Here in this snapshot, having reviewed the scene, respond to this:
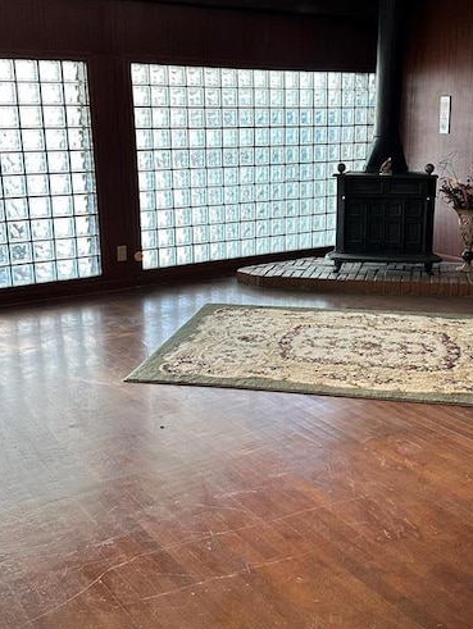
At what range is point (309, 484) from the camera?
297cm

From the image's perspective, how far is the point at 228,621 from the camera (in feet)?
7.28

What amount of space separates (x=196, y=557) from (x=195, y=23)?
4.88 m

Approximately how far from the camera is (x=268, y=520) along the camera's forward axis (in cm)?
273

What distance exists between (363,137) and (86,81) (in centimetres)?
296

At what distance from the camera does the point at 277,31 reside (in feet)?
21.5

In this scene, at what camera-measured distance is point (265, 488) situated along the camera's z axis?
2954 millimetres

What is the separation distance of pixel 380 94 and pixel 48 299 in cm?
335

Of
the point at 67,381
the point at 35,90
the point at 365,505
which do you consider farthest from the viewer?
the point at 35,90

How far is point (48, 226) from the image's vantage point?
5.84m

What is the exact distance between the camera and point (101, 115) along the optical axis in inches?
231

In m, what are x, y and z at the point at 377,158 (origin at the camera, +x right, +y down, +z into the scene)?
(1.25, -1.38, 6.32)

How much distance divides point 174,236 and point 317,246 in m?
1.67

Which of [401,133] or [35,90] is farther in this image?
[401,133]

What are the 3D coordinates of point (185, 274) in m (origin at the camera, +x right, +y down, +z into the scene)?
(-0.45, -0.36, 6.55)

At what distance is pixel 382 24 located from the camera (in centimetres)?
626

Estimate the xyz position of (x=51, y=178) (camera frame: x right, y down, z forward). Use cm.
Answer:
(-142, -106, 578)

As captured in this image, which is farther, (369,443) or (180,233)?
(180,233)

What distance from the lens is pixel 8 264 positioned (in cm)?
573

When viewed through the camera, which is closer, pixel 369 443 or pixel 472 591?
pixel 472 591

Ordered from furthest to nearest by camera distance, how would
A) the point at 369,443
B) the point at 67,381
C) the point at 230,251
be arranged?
the point at 230,251, the point at 67,381, the point at 369,443

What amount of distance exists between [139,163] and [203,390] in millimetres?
2820

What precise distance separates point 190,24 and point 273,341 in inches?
120
